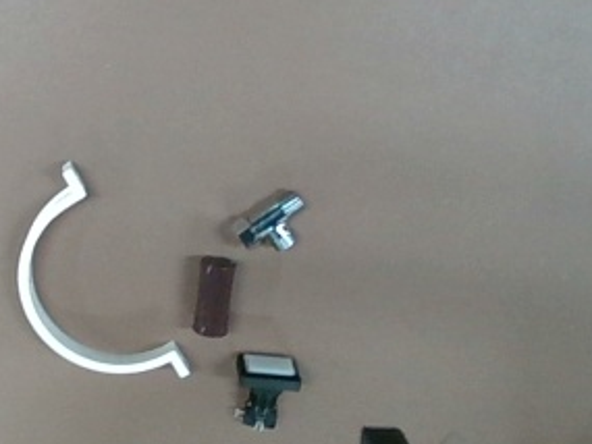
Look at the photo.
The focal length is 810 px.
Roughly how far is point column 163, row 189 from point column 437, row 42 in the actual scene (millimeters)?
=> About 251 millimeters.
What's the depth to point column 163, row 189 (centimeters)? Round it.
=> About 65 centimeters.
